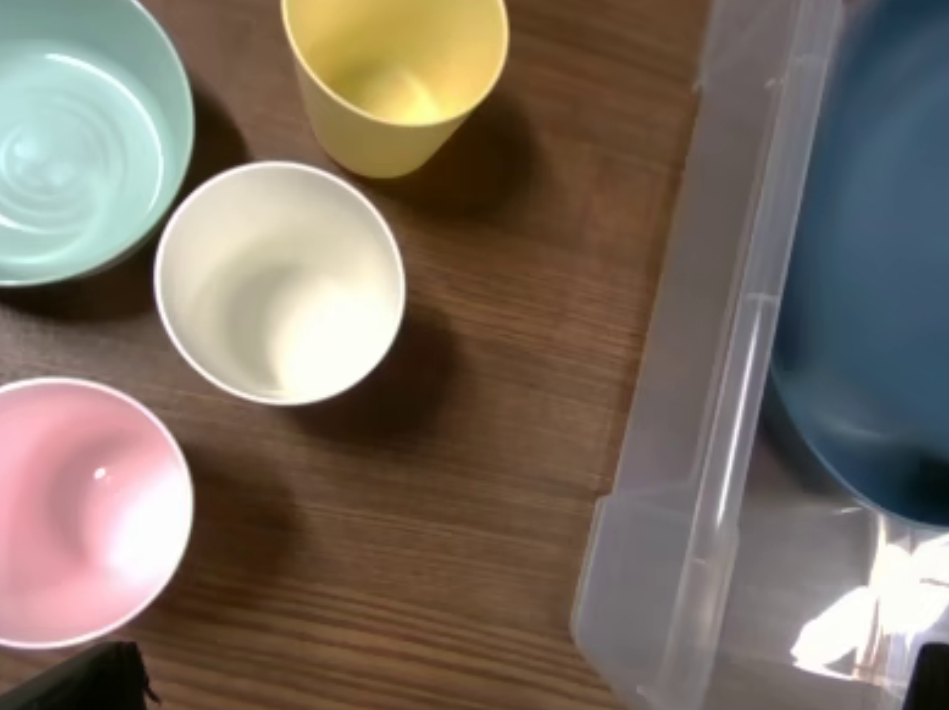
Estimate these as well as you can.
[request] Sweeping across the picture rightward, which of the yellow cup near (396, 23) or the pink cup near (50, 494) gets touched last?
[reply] The yellow cup.
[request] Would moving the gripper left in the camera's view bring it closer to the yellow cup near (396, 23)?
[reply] Yes.
